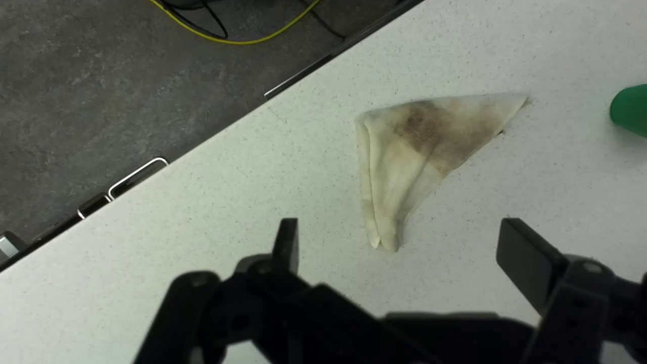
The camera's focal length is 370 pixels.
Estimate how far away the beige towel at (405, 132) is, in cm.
49.2
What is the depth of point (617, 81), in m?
0.475
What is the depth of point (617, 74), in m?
0.472
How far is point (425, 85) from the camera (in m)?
0.460
